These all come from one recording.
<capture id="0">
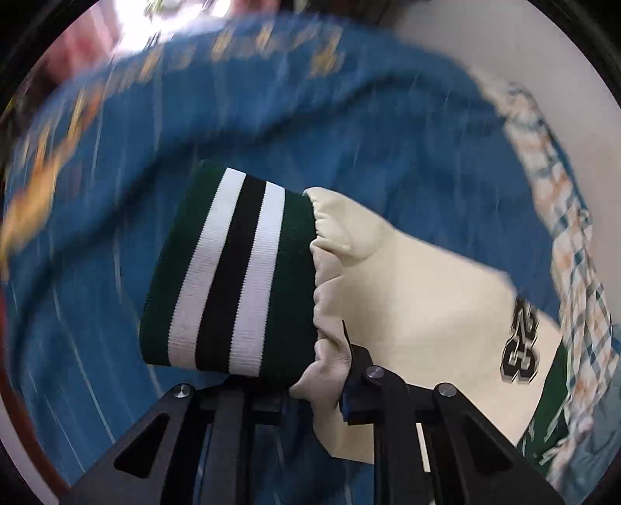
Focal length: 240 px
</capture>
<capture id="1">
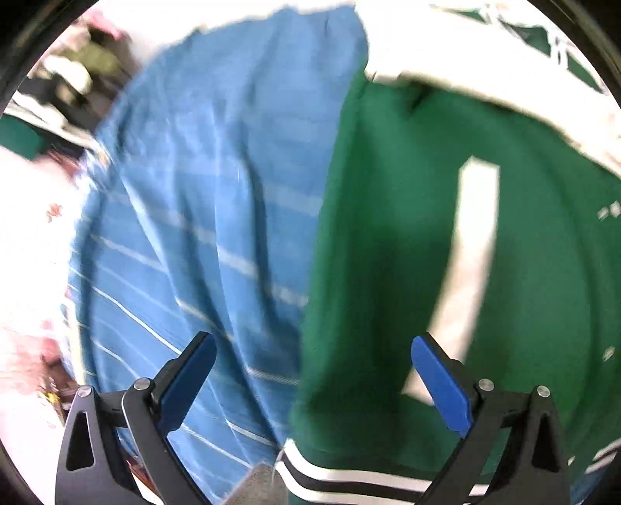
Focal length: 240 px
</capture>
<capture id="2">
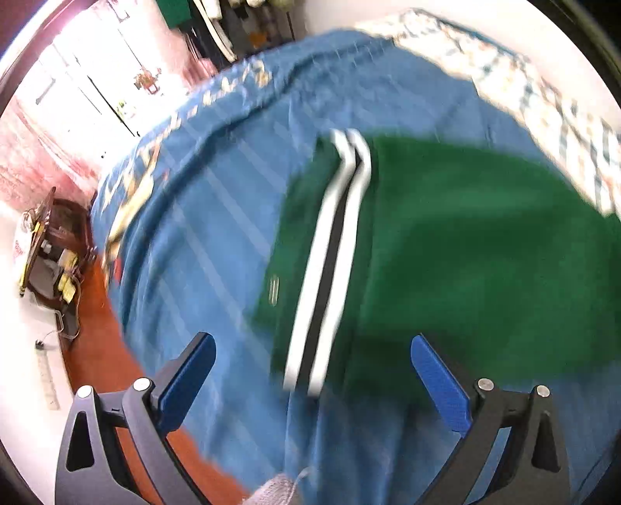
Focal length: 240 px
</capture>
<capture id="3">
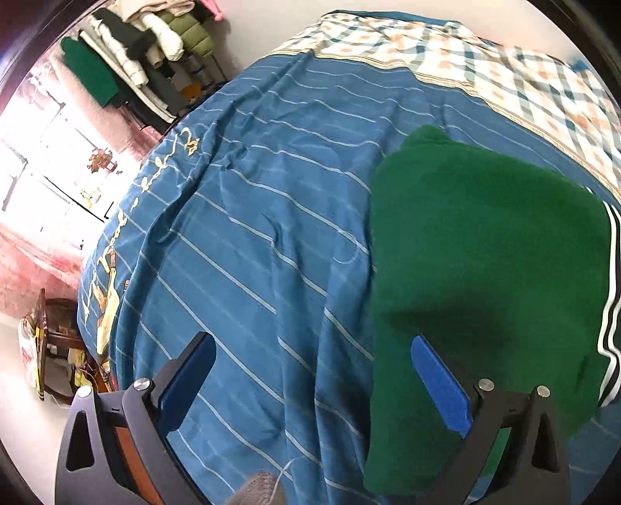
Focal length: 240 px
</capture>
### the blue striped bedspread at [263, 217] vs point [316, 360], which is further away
The blue striped bedspread at [263, 217]

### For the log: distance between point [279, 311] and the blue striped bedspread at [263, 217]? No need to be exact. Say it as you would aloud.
Twelve centimetres

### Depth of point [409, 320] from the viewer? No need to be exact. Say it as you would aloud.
Fourteen centimetres

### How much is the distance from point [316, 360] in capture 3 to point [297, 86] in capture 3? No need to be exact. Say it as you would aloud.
Forty-eight centimetres

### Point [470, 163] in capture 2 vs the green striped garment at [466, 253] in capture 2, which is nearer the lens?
The green striped garment at [466, 253] in capture 2

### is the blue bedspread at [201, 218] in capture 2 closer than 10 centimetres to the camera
No

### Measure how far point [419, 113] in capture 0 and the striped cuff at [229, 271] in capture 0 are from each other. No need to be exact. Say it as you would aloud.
Twenty-six centimetres

